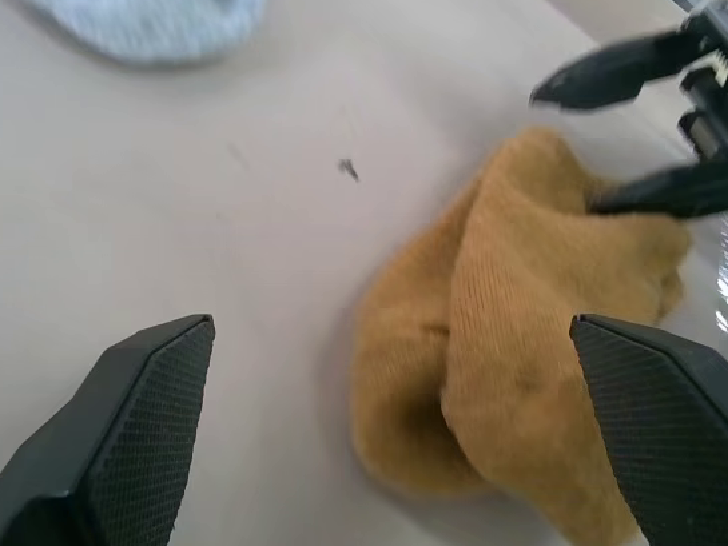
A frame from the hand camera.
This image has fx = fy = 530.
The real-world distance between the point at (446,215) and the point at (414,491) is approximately 88mm.
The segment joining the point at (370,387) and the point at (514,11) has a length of 282mm.
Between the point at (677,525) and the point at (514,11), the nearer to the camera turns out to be the point at (677,525).
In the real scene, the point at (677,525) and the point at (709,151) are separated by 193mm, point to point.
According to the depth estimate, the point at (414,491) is 119mm from the camera.
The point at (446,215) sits 171mm from the camera.
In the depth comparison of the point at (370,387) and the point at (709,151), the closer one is the point at (370,387).
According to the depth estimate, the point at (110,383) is 68mm from the camera.
